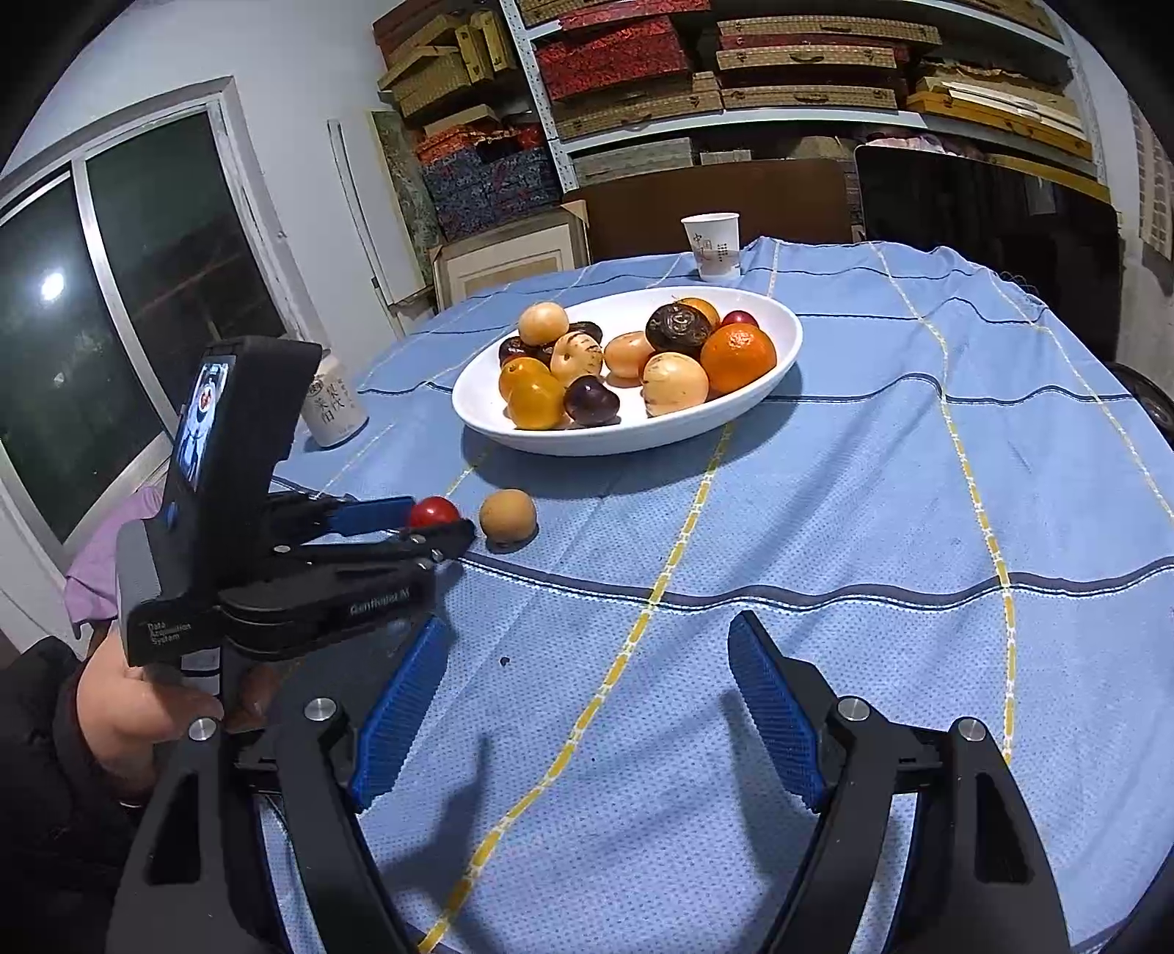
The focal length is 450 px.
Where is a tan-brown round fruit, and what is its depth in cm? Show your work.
Pixel: (674, 379)
Endpoints: (642, 389), (704, 372)
Apparent size = sqrt((704 - 642)**2 + (389 - 372)**2) = 64 px
Real size ~ 3.6 cm
Depth = focal length * real size / apparent size = 450 * 3.6 / 64 = 25.3 cm
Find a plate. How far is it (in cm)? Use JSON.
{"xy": [637, 428], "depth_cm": 21.5}
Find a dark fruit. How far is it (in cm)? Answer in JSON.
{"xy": [588, 402], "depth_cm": 26.1}
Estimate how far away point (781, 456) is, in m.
0.227
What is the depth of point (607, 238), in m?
1.275
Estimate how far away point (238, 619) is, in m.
0.103
